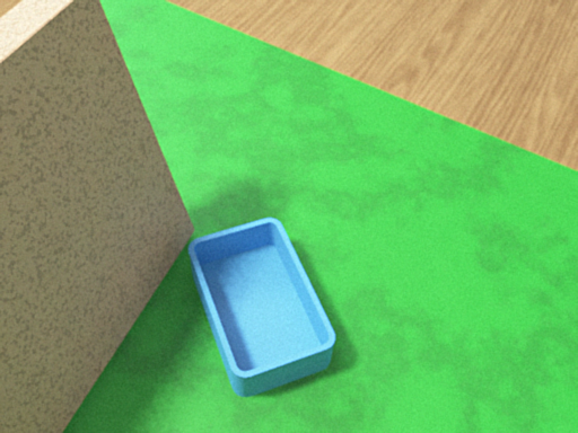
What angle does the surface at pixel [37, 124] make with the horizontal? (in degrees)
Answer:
78
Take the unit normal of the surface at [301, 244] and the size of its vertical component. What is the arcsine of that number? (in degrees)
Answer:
90
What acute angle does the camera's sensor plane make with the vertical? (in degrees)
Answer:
52
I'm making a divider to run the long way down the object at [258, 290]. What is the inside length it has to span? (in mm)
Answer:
70
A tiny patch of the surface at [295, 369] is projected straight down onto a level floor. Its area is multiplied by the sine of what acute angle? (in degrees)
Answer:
0
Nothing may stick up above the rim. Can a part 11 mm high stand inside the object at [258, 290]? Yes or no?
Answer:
Yes.
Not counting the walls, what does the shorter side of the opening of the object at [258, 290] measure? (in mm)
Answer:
42
